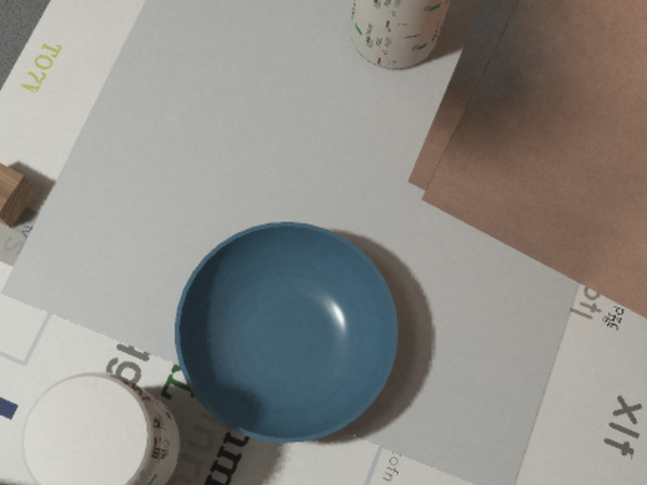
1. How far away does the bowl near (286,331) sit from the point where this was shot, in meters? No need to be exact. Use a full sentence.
In camera coordinates, the bowl near (286,331) has a depth of 0.60 metres.
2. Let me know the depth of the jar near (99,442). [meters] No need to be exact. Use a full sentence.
Looking through the camera, the jar near (99,442) is about 0.47 metres away.
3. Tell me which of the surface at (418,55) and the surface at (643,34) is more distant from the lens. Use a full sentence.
Comparing the surface at (418,55) with the surface at (643,34), the object at greater depth is the surface at (418,55).
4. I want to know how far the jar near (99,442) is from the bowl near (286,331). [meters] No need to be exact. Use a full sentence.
The actual distance between the jar near (99,442) and the bowl near (286,331) is close to 0.17 metres.
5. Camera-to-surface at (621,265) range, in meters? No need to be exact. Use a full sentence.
From the viewpoint of this photo, the surface at (621,265) is 0.56 metres away.
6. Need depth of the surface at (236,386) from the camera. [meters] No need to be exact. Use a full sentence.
From where the picture was taken, the surface at (236,386) is about 0.59 metres away.
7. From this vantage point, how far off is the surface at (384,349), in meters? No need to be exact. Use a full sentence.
From the viewpoint of this photo, the surface at (384,349) is 0.58 metres away.
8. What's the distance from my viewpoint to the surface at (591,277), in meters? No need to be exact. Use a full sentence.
In this image, the depth of the surface at (591,277) is roughly 0.61 metres.
